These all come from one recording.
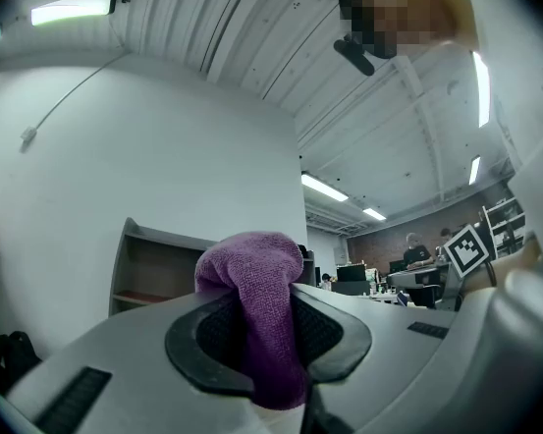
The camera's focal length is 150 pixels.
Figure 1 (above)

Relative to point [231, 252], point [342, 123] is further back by 158 centimeters.
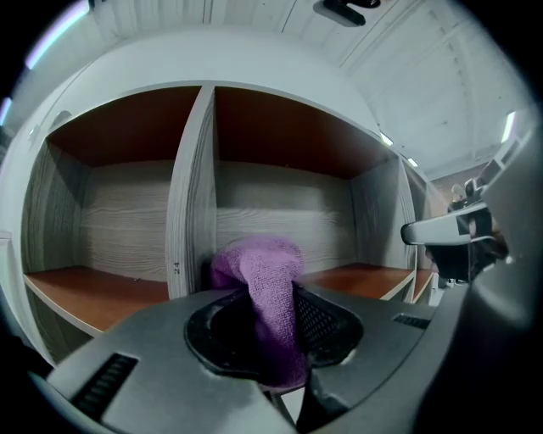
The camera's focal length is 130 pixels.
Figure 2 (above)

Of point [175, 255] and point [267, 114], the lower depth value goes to point [175, 255].
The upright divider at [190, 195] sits 7 centimeters from the camera.
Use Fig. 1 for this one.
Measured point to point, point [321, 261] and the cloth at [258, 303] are 492 centimeters apart.
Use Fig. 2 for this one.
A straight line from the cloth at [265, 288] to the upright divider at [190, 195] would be 7 centimeters long.
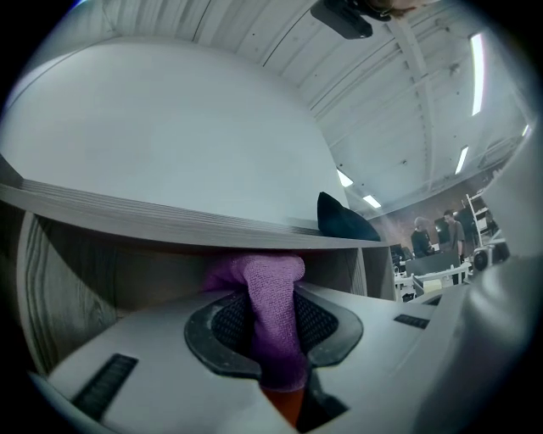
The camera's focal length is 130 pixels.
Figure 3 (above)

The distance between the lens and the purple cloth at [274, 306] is 7 centimeters.
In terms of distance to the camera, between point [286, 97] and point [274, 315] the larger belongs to point [286, 97].
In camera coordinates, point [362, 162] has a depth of 222 centimeters.
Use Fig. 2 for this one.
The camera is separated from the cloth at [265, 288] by 7 centimeters.
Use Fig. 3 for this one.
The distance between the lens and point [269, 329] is 7 centimeters.
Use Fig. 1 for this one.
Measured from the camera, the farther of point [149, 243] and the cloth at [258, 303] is point [149, 243].
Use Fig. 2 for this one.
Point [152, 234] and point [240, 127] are 20 centimeters apart.
